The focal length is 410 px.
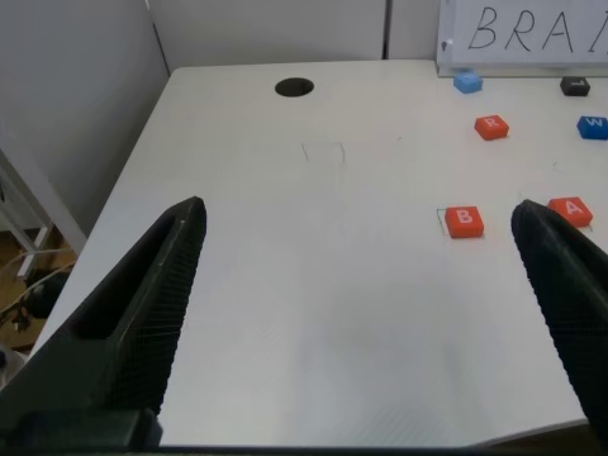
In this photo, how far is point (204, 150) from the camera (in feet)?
1.693

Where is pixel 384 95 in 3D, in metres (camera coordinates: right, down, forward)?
(0.117, -0.191, 0.585)

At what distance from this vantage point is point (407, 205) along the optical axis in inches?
16.79

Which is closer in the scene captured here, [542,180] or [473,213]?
[473,213]

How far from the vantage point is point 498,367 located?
0.301 metres

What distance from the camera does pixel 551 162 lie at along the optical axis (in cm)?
46.2

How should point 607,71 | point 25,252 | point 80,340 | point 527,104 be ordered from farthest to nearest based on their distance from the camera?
point 25,252 > point 607,71 > point 527,104 > point 80,340

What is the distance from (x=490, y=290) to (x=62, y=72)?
52.3 cm

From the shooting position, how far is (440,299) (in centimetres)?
34.5

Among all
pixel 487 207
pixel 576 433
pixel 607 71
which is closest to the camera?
pixel 576 433

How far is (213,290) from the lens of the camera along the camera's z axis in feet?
1.203

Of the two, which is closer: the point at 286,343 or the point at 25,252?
the point at 286,343

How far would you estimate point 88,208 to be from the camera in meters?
0.533

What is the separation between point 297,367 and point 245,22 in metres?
0.550

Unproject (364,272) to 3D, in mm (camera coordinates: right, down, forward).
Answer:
(55, 41, 370)

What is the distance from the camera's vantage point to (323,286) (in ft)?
1.189

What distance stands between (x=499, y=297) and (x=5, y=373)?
120.4 centimetres

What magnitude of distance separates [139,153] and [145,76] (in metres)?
0.231

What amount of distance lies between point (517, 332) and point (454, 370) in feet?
0.215

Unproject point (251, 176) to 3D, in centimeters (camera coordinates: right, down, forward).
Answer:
(-6.0, -5.9, 47.5)

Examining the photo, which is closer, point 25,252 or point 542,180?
point 542,180

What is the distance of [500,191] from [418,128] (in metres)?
0.143

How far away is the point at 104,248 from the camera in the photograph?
409 millimetres
